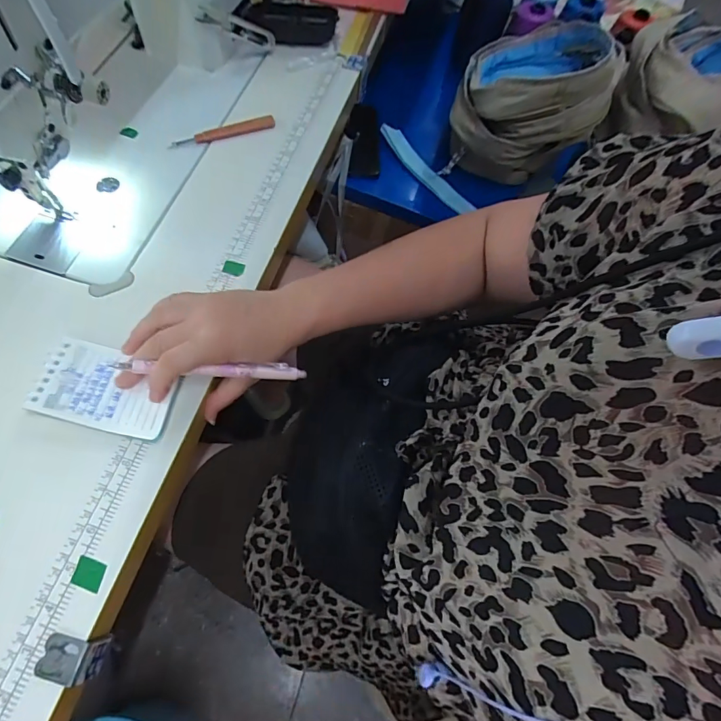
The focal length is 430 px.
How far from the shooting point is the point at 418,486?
0.988 feet

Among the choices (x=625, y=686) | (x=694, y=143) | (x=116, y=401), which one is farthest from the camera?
(x=116, y=401)

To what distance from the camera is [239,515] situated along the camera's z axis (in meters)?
0.50

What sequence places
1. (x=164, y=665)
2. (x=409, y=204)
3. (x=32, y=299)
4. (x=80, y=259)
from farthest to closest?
(x=164, y=665), (x=409, y=204), (x=32, y=299), (x=80, y=259)

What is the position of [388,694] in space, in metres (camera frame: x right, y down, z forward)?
(0.027, 0.366, 0.469)

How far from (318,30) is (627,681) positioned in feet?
2.30

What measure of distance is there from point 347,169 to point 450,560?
0.59m

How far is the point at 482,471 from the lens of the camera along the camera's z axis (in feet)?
0.89

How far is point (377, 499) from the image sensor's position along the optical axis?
0.33m

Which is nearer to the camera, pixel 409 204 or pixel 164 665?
pixel 409 204

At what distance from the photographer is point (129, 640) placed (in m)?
0.84

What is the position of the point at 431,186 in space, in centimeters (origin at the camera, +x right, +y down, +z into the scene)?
(10.6, -27.7, 71.5)

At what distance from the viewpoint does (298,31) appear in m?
0.57

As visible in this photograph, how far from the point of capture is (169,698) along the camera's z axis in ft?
2.68

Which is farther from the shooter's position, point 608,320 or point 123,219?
point 123,219

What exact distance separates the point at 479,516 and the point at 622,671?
0.09m

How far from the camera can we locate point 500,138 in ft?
2.07

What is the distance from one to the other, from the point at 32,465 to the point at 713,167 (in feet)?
1.60

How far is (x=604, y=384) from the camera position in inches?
9.30

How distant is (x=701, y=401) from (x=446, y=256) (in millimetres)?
229

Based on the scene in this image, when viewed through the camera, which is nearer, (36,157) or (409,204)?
(36,157)

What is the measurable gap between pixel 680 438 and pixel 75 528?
1.199 ft

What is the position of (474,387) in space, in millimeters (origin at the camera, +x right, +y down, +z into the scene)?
(86, 22, 354)
